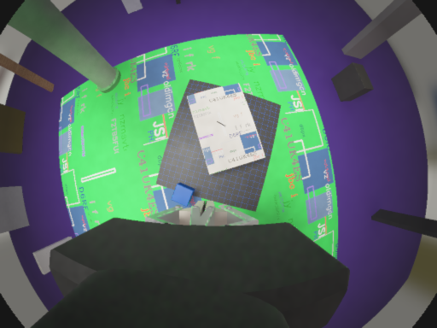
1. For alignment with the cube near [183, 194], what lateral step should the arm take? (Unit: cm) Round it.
6 cm to the left
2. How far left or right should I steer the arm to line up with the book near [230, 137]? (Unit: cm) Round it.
4 cm to the right
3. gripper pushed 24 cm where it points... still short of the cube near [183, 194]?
no
